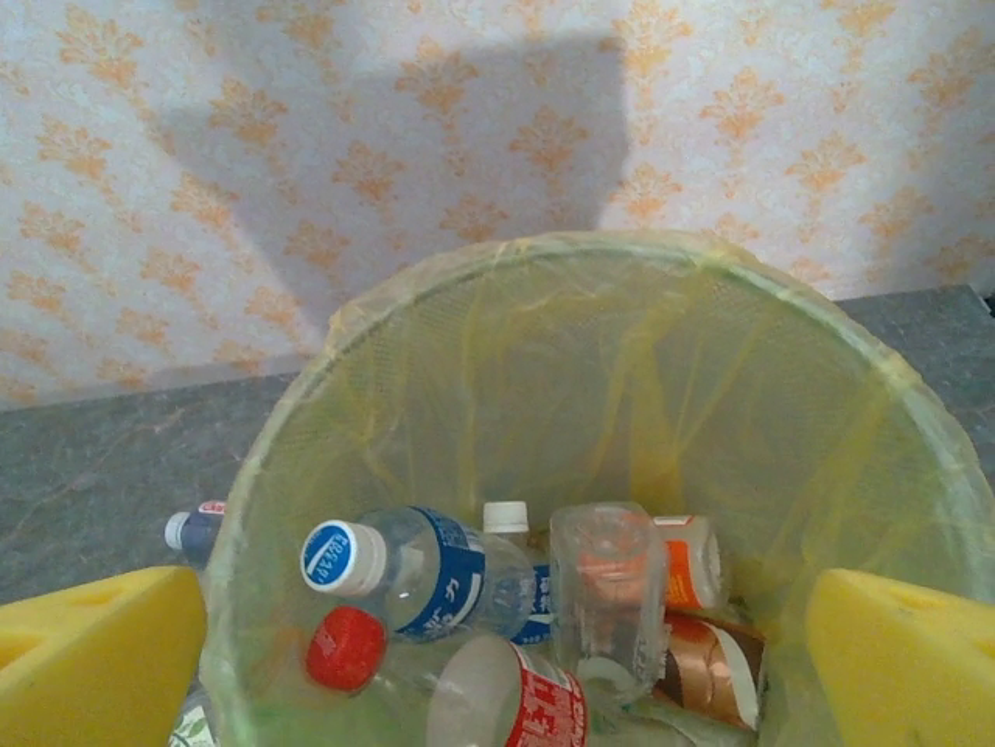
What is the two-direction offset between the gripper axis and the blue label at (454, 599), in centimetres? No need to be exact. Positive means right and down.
-2, 16

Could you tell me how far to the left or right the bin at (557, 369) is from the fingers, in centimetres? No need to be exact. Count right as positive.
3

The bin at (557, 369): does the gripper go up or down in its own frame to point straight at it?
down

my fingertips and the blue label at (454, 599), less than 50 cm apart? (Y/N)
Y.

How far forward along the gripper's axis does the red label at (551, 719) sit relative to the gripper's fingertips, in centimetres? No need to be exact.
11

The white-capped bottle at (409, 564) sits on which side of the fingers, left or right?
left

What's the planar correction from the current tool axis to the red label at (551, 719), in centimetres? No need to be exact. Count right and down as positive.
2, 19

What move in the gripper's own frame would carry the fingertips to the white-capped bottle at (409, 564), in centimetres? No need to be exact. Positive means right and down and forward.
-4, 13, 14

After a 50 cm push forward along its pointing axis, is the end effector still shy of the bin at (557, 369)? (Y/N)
N.

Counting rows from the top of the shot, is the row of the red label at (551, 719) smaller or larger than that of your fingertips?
Larger.

